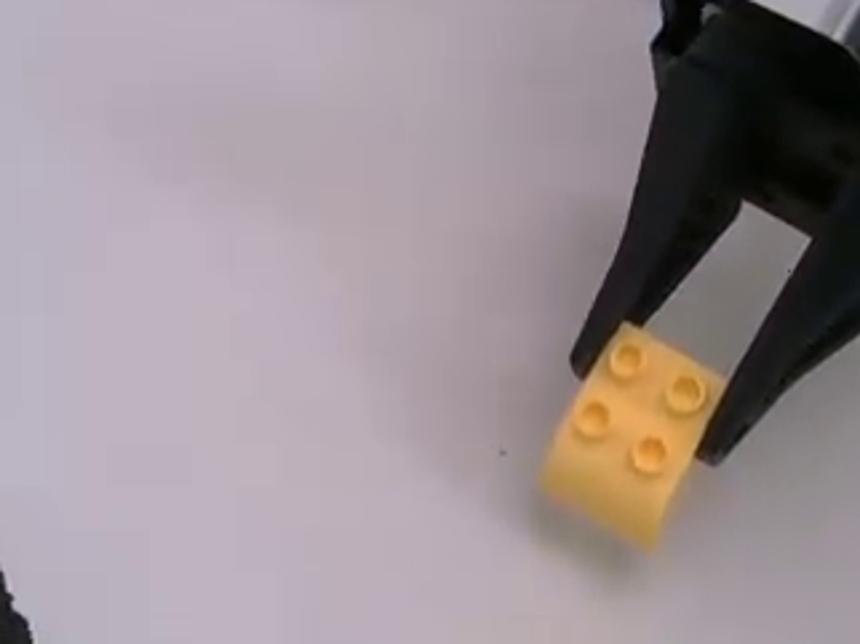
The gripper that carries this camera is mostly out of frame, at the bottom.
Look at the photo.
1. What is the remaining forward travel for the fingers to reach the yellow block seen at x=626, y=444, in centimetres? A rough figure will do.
13 cm
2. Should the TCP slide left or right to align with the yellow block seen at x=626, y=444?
Right
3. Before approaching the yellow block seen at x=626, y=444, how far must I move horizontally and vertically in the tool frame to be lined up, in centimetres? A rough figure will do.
Right 3 cm, down 8 cm
